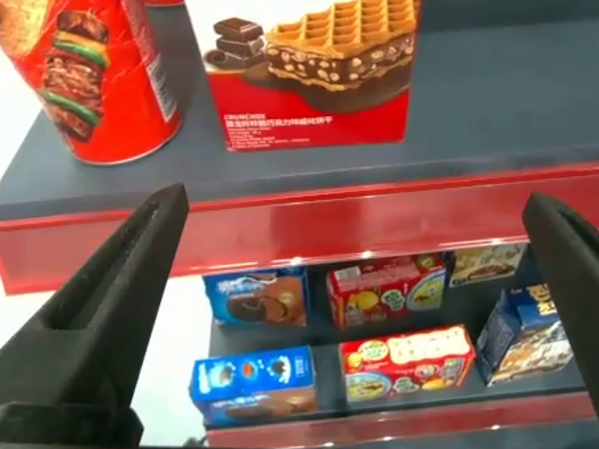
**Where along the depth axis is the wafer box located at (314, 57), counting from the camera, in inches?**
Roughly 7.4 in from the viewpoint.

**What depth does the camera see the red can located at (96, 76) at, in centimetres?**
20.1 cm from the camera.

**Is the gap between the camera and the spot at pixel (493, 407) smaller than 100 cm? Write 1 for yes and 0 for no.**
1

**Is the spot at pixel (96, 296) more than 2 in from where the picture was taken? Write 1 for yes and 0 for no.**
1

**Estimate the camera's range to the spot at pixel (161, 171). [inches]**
The depth is 8.9 in.

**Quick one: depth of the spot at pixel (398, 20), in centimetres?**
It's roughly 17.4 cm from the lens.

